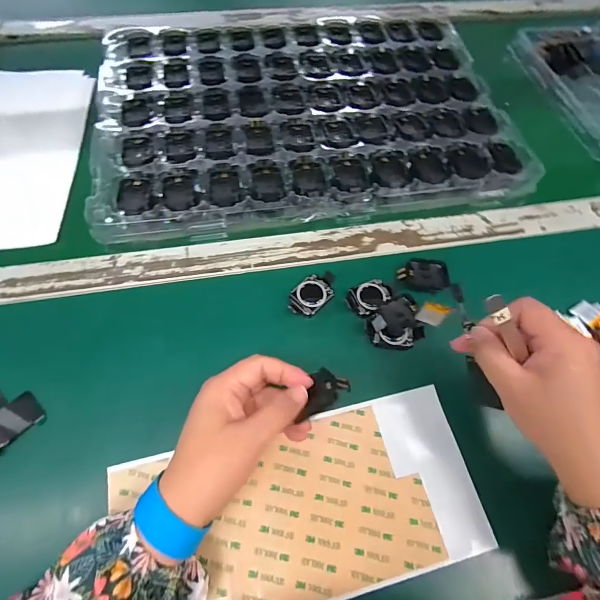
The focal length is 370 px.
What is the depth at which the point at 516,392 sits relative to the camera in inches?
9.88

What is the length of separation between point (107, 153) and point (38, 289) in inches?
6.41

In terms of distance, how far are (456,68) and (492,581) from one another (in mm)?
584

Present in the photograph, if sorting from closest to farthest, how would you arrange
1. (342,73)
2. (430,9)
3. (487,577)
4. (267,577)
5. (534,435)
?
(534,435) → (267,577) → (487,577) → (342,73) → (430,9)

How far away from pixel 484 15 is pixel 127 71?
58.4 centimetres

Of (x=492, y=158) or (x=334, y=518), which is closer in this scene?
(x=334, y=518)

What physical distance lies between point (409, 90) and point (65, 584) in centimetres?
57.8

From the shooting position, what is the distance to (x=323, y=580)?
27.8cm

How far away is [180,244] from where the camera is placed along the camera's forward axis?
1.307 feet

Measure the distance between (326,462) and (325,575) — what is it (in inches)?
2.92

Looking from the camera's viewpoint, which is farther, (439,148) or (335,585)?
(439,148)

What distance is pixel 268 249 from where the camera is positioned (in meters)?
0.391

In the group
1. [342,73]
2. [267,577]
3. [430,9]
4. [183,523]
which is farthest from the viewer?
[430,9]

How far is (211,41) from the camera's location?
495 millimetres

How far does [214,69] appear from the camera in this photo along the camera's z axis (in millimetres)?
476

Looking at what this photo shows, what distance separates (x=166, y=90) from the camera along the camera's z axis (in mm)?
451

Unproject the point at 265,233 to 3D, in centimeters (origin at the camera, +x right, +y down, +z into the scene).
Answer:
(-4.0, -7.6, 41.2)

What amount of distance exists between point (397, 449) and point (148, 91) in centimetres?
49.0

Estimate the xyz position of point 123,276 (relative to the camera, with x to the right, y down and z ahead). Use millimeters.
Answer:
(-177, -25, 368)

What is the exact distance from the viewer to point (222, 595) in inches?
10.60

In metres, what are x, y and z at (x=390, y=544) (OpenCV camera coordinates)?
(0.067, 0.183, 0.291)

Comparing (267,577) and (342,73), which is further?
(342,73)

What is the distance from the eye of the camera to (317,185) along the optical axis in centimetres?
40.1
